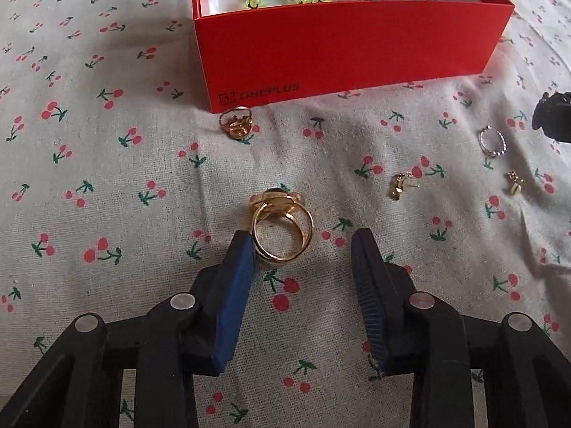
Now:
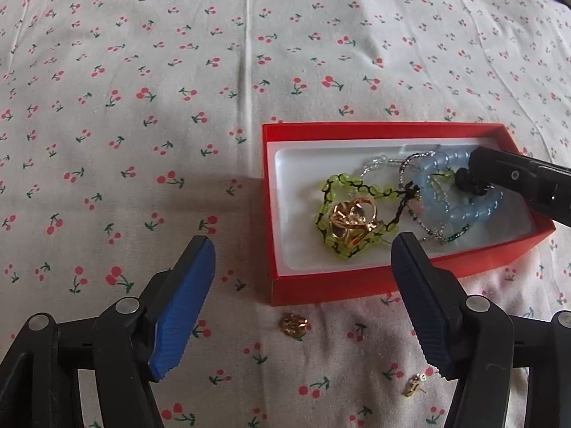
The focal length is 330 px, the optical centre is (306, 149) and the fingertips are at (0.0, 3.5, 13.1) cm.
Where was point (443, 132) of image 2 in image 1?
out of view
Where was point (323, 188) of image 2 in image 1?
out of view
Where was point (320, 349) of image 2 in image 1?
[272, 151]
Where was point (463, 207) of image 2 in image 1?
out of view
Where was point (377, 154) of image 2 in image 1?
out of view
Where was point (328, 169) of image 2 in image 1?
out of view
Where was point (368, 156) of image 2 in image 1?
out of view
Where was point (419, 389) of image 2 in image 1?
[408, 191]
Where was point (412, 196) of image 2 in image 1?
out of view
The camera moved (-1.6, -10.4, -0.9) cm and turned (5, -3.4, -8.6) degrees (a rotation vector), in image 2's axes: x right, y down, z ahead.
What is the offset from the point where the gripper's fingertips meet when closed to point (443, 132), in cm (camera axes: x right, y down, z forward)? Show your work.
Same point in image 1: out of view, so can't triangulate
Depth ≈ 21.5 cm
Right of the camera ≈ 9.5 cm
Down from the camera ≈ -1.1 cm
Offset = (right, down, depth) - fingertips = (9.5, -1.1, 21.5) - (0.0, 3.5, 13.1) = (9.5, -4.6, 8.4) cm
If I closed now, would that point be between the fingertips? no
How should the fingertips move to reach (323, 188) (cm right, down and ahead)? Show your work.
Same point in image 1: out of view, so can't triangulate
Depth ≈ 18.6 cm
Right of the camera = (x - centre x) * depth / focal length = (323 - 306) * 18.6 / 330 = 1.0 cm
Down from the camera = (y - centre y) * depth / focal length = (188 - 149) * 18.6 / 330 = 2.2 cm
Offset = (right, down, depth) - fingertips = (1.0, 2.2, 18.6) - (0.0, 3.5, 13.1) = (1.0, -1.3, 5.5) cm
If I closed now, would that point be between the fingertips? no
